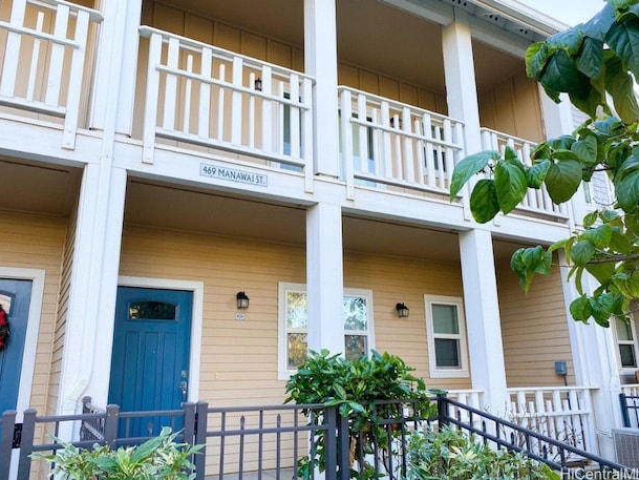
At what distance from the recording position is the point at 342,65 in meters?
7.44

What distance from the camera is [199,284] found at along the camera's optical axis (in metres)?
5.76

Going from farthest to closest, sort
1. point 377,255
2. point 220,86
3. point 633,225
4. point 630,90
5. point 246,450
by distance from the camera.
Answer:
point 377,255, point 246,450, point 220,86, point 633,225, point 630,90

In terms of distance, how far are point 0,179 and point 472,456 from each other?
438cm

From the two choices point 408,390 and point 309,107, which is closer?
point 408,390

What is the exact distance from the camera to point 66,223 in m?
5.25

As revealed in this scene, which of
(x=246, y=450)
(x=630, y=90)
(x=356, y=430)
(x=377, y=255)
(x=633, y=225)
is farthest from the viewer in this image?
(x=377, y=255)

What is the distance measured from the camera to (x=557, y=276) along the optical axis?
6.85 meters

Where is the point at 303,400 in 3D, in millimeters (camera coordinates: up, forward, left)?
(-1101, 3322, 108)

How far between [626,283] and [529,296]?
224 inches

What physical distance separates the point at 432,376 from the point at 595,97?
6303mm

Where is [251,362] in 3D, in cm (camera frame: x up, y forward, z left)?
(-149, 586, 83)

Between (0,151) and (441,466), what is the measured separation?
12.1 feet

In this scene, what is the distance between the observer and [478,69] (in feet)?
25.7

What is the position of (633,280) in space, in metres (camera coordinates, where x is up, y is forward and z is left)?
(-0.17, 2.01, -1.30)

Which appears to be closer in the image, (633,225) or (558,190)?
(558,190)

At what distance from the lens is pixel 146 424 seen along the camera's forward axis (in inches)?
209

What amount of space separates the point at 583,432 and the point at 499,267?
2.79m

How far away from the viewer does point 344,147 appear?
494 cm

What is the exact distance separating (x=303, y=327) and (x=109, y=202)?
3.31m

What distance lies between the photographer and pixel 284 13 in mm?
6221

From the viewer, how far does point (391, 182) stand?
5184 mm

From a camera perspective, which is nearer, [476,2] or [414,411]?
[414,411]
